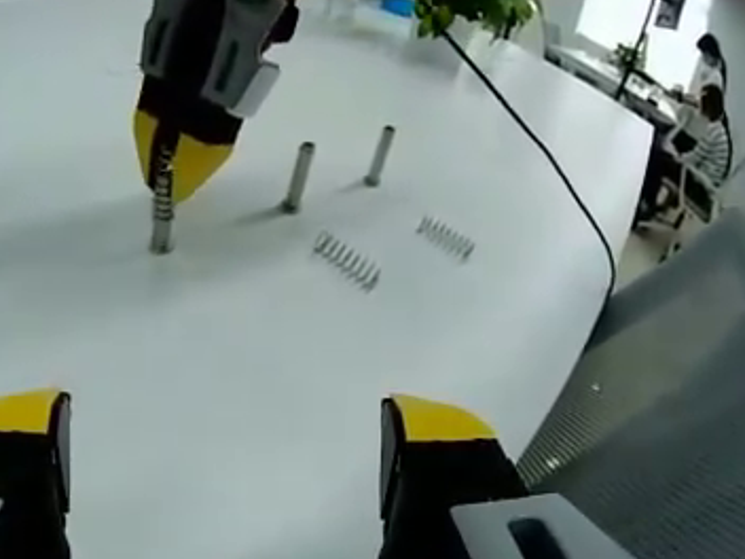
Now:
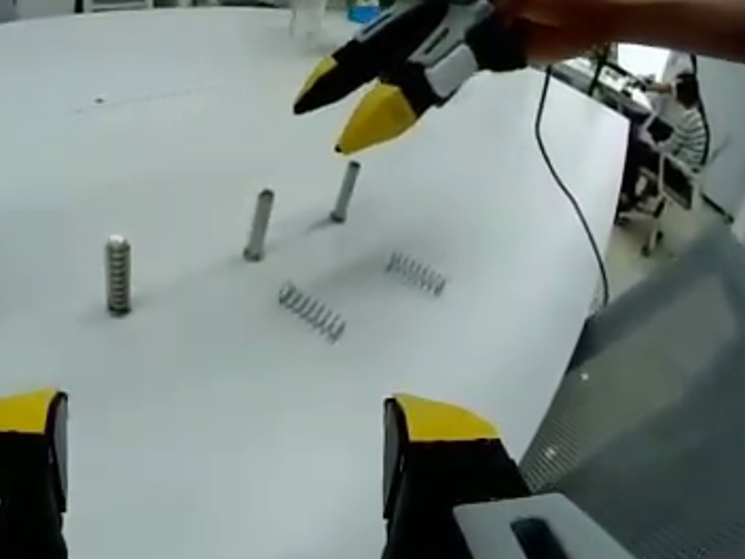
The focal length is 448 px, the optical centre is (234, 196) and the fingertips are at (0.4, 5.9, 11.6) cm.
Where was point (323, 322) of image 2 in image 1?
[358, 271]
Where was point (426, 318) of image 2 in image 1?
[454, 281]
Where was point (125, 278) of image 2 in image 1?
[169, 217]
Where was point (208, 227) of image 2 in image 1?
[245, 183]
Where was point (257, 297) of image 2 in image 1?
[293, 247]
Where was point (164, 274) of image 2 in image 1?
[202, 220]
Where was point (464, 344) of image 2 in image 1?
[489, 308]
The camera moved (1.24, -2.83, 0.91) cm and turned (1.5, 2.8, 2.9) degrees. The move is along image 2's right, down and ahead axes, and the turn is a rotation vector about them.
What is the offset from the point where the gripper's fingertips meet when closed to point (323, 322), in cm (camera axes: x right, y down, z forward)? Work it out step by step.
Same point in image 1: (358, 271)
Lens distortion: small
Without the rotation = (358, 271) rotated by (-1.5, -2.8, -2.9) degrees = (339, 276)
Parallax in y = 276 - 322 = -46 px
Pixels from centre = 276 - 196 = 80 px
Depth = (focal length · move down - pixels from centre · move ahead) / parallax = (448 · (-2.83) - 80 · 0.91) / (-46) = (-1267.84 - 72.8) / (-46) = -1340.64 / (-46) = 29.1 cm
Right of the camera ≈ 6.0 cm
Down from the camera ≈ 8.5 cm
From the fingertips = (right, down, depth) - fingertips = (6.0, 8.5, 29.1) - (0.4, 5.9, 11.6) = (5.6, 2.6, 17.5) cm
Between the fingers? no
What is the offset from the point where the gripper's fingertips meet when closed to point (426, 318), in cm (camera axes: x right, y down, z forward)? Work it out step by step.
Same point in image 1: (454, 281)
Lens distortion: too large to triangulate
Estimated depth ≈ 31.1 cm
Right of the camera ≈ 14.6 cm
Down from the camera ≈ 9.3 cm
From the fingertips = (right, down, depth) - fingertips = (14.6, 9.3, 31.1) - (0.4, 5.9, 11.6) = (14.2, 3.4, 19.5) cm
Between the fingers? no
